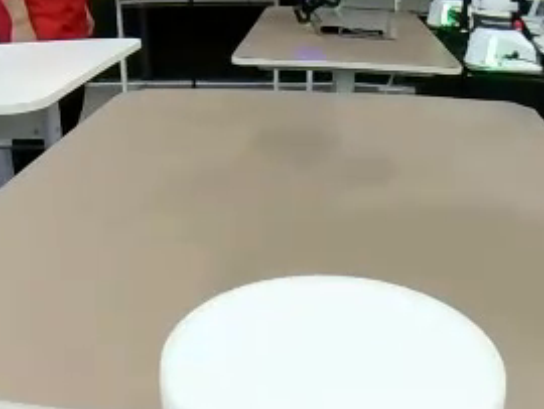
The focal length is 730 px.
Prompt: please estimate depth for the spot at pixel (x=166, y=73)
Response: 4614 millimetres

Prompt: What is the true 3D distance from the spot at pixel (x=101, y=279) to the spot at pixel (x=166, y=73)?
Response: 4249 millimetres

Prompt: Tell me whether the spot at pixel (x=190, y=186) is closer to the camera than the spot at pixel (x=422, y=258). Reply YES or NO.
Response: NO

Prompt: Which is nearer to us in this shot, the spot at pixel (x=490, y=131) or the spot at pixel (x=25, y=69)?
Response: The spot at pixel (x=490, y=131)

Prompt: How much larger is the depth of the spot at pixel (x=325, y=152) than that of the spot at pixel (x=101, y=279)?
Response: 274 millimetres

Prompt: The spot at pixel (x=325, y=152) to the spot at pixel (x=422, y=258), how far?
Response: 263 millimetres

